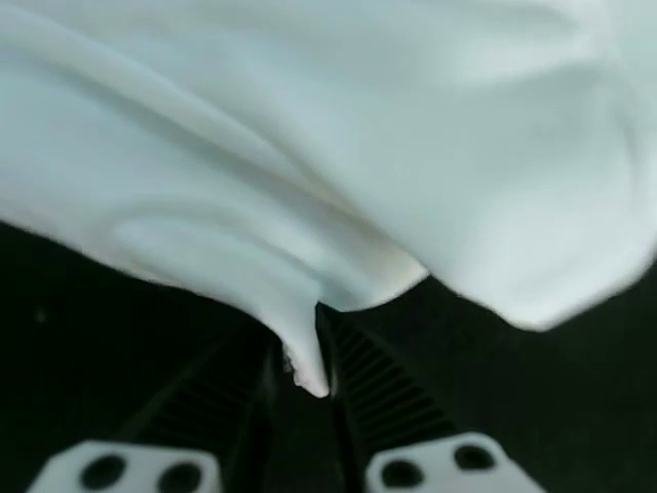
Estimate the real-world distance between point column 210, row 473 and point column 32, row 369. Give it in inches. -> about 3 inches
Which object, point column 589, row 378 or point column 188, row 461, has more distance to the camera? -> point column 589, row 378
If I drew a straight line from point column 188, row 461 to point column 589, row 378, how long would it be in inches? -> about 4 inches
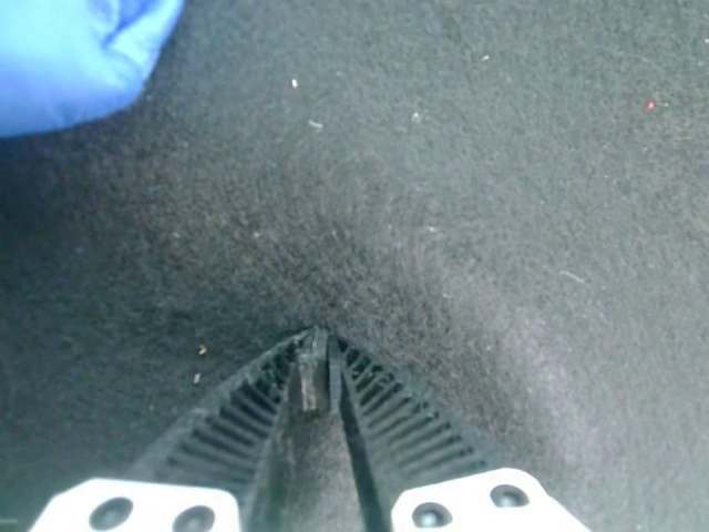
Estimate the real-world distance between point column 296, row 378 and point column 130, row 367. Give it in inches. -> about 2 inches
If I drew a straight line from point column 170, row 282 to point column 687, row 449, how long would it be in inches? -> about 6 inches
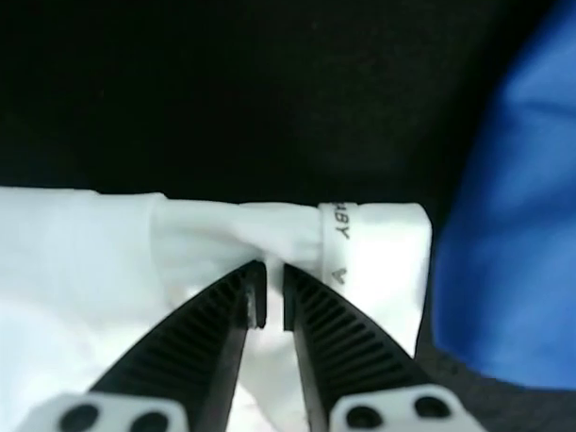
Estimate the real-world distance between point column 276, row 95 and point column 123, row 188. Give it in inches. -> about 2 inches
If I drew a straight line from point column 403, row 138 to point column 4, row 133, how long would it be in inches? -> about 4 inches
